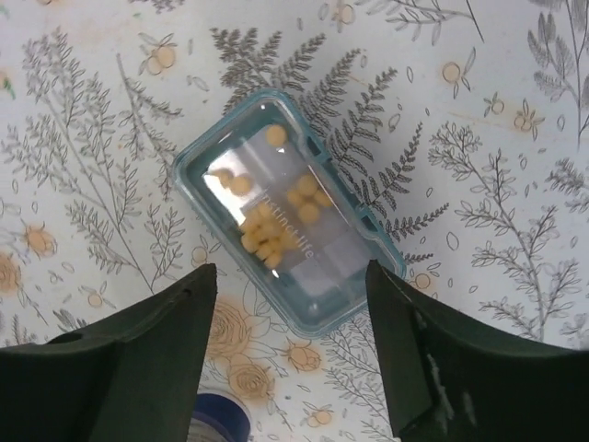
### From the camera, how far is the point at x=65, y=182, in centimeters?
It's 20 cm away.

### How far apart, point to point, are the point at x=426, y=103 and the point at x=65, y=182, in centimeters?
roughly 20 cm

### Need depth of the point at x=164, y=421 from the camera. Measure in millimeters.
Roughly 87 mm.

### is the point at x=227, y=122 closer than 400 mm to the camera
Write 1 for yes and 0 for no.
1

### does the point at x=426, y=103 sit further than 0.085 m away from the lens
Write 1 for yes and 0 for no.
1

